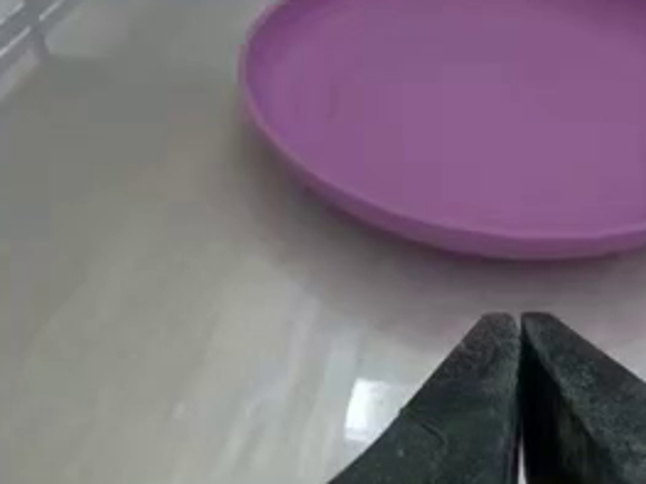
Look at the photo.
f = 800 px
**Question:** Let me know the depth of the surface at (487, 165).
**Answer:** 30.0 centimeters

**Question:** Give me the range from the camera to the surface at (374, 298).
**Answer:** 25.8 centimeters

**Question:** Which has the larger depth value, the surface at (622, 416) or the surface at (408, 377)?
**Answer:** The surface at (408, 377)

